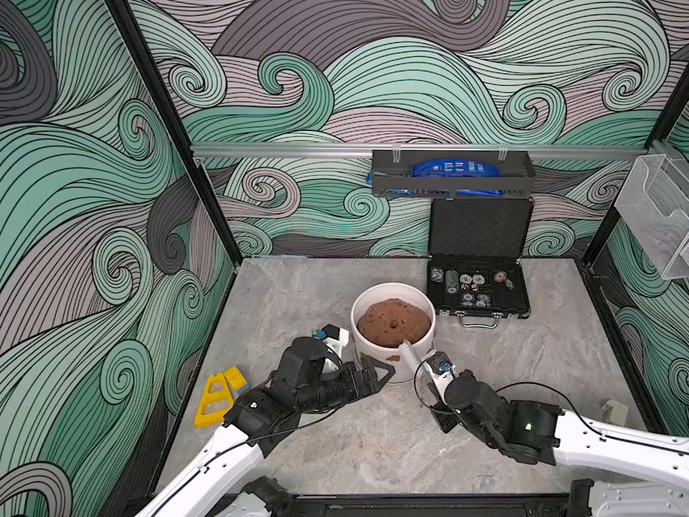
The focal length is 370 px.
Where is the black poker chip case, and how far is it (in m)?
(475, 271), 1.185 m
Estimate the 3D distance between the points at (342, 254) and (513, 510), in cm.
87.2
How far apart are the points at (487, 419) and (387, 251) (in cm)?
79.4
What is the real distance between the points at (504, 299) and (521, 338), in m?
0.13
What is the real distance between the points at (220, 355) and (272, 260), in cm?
36.0
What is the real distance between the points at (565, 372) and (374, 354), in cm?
51.0
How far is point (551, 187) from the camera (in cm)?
107.8
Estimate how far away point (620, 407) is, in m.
0.88
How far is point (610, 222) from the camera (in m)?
1.14
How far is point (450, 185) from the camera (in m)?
0.92
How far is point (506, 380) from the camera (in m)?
0.95
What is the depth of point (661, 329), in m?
0.95
